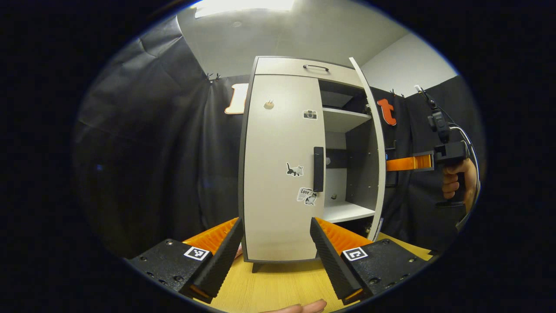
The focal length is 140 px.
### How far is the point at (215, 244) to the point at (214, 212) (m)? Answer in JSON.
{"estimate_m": 0.863}

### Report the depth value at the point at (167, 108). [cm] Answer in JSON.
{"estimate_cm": 45.7}

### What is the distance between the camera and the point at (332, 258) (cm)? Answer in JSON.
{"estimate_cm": 6.8}

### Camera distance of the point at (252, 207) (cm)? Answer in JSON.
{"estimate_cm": 39.1}

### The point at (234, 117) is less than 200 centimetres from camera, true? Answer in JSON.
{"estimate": true}

